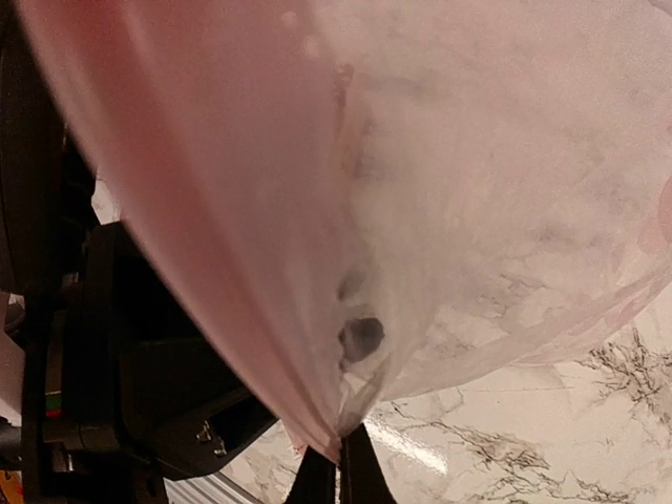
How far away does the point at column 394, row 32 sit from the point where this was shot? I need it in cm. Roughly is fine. 33 cm
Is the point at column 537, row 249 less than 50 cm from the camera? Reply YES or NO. YES
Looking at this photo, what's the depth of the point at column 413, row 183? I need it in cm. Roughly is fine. 31 cm
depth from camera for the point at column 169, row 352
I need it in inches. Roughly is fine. 3 in
